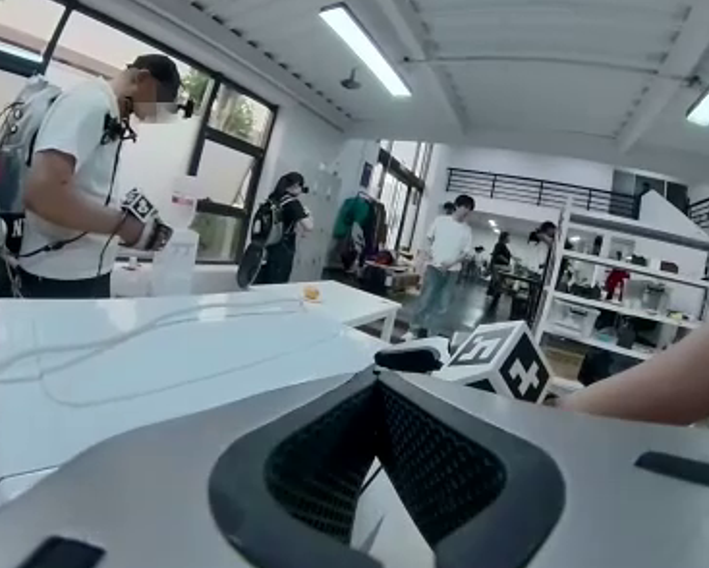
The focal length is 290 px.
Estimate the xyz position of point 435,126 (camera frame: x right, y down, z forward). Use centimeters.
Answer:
(110.0, -211.8, 348.1)

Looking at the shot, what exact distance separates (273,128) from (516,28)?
3.076 meters

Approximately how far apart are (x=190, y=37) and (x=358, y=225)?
3.425m

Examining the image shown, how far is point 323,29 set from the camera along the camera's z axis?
2.024 m

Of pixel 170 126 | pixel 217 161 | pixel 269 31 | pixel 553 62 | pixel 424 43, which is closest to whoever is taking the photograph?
pixel 553 62

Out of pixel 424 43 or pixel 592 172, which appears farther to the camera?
pixel 592 172

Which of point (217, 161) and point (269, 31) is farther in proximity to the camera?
point (217, 161)

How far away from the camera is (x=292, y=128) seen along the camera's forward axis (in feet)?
11.415

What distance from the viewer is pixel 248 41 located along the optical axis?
2.365m

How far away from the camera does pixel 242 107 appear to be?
3122 mm

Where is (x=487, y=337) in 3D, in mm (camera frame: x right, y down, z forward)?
(119, 51, 252)

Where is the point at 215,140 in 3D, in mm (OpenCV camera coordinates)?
(-1697, -1658, 3045)

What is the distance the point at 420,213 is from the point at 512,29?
3.488m

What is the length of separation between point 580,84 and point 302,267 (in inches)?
151.20

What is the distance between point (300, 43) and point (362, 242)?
307.0 centimetres

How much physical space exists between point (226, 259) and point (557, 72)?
14.666 feet

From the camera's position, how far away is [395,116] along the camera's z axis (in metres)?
3.722

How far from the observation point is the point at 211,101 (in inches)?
107.94

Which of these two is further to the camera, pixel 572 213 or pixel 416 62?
pixel 572 213

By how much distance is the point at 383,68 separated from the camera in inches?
76.24

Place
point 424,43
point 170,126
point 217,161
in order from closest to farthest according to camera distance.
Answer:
point 424,43 → point 170,126 → point 217,161

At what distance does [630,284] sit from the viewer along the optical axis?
2412 millimetres

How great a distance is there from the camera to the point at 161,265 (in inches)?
95.30
